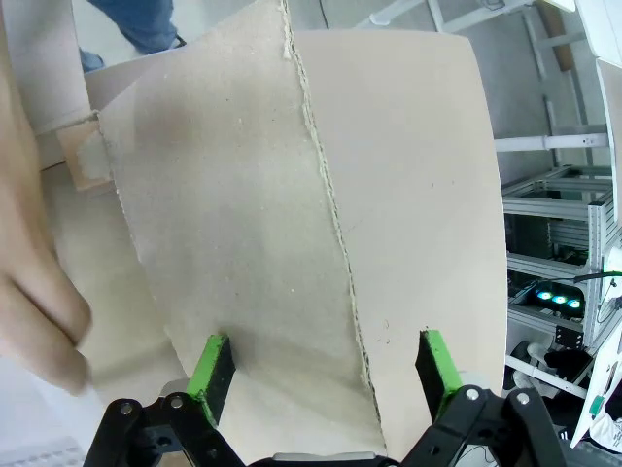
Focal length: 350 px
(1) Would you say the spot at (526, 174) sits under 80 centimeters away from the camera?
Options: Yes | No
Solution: No
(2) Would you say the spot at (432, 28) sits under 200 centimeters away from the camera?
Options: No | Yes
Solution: Yes
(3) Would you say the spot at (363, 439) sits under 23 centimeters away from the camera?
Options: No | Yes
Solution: Yes
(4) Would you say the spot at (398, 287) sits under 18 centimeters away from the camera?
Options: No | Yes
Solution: No
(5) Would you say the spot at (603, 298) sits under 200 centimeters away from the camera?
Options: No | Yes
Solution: Yes
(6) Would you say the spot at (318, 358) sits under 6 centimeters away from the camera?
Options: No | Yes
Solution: No
